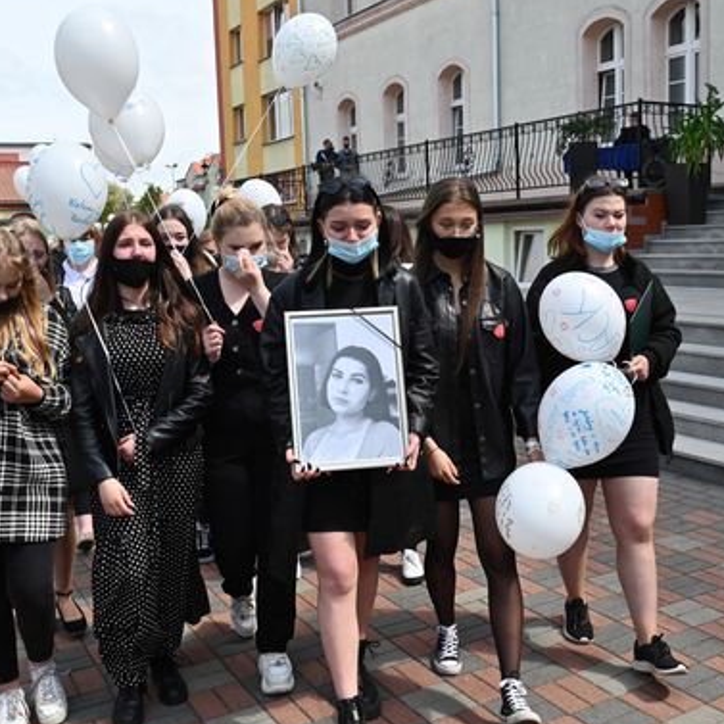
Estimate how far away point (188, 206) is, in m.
7.133
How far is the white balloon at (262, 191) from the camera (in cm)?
688.3
